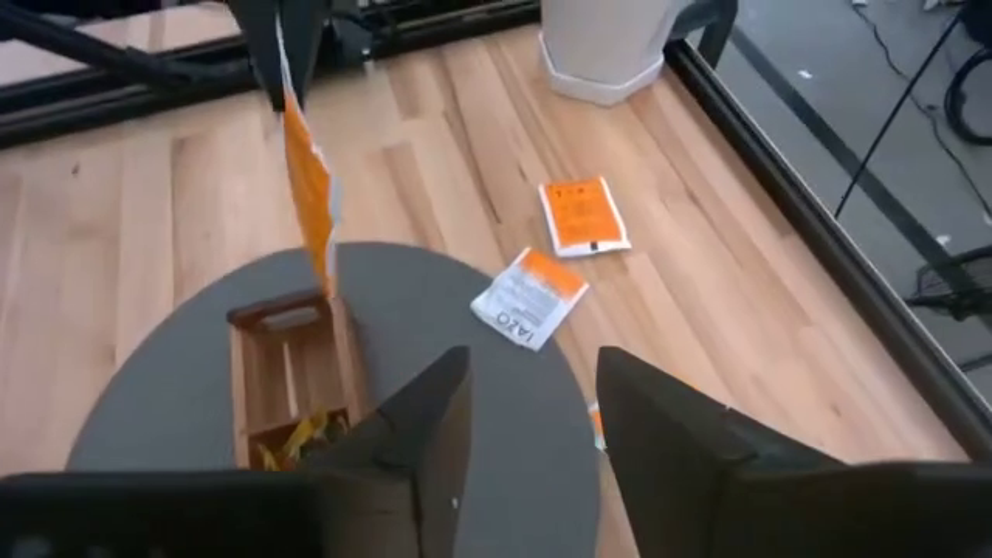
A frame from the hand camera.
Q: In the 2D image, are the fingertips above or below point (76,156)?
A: below
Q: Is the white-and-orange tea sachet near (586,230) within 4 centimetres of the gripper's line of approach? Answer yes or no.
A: no
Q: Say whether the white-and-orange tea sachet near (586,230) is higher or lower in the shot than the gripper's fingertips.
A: higher
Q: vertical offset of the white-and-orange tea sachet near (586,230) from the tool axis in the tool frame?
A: 5.4 centimetres down
